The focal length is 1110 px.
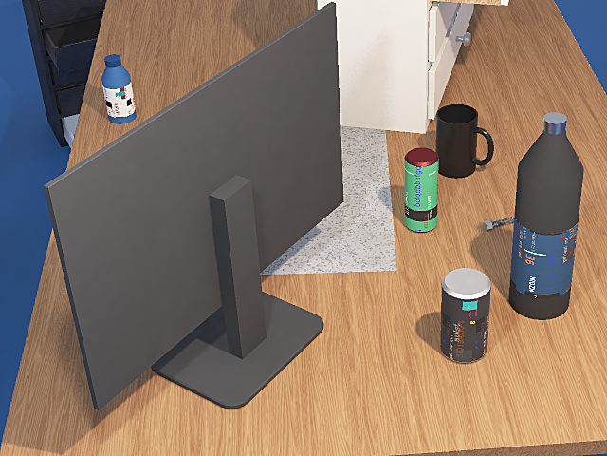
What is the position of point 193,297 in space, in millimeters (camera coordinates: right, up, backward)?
(-144, -92, -1460)

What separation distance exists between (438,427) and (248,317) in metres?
0.301

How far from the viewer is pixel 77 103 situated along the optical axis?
3.215m

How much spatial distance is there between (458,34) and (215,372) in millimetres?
1009

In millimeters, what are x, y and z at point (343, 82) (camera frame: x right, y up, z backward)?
(74, 266, -2029)

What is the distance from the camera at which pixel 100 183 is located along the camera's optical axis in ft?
4.069

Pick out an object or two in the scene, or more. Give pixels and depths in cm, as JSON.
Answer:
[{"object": "mug", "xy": [459, 141], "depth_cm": 187.6}]

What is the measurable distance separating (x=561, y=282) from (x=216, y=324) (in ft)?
1.637

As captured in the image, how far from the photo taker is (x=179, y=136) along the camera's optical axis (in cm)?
133.0

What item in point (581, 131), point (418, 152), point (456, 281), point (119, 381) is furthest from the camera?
point (581, 131)

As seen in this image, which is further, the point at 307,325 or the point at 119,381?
the point at 307,325

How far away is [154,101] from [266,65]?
32.02 inches

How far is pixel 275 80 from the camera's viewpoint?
145.7 centimetres

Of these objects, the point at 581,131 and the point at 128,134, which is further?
the point at 581,131

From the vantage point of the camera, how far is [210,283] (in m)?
1.480

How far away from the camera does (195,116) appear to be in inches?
52.88

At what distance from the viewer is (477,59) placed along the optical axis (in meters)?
2.273

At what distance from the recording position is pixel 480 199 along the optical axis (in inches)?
73.43
